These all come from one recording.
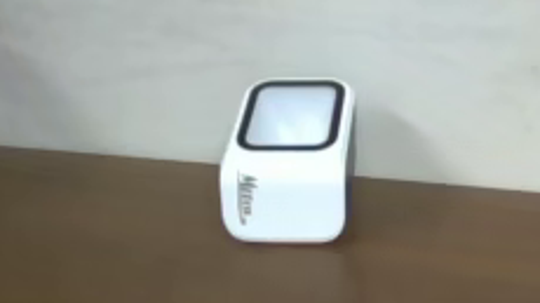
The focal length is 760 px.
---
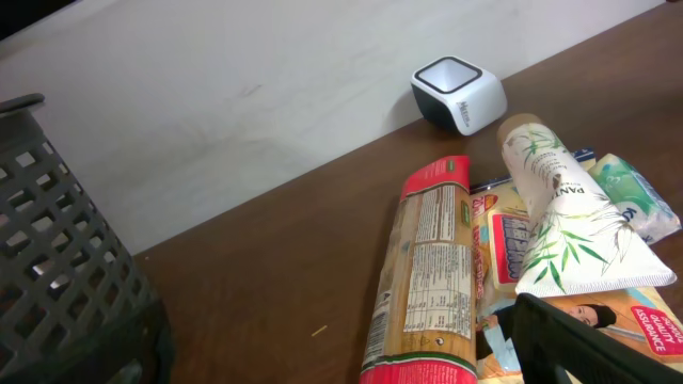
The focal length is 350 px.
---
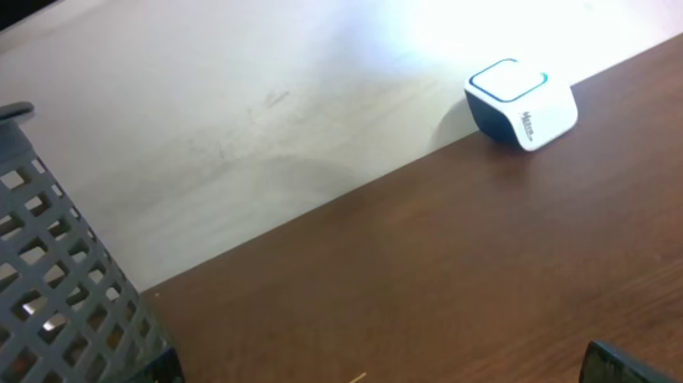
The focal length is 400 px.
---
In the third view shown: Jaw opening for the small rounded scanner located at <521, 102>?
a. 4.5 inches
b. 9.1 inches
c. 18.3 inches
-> a
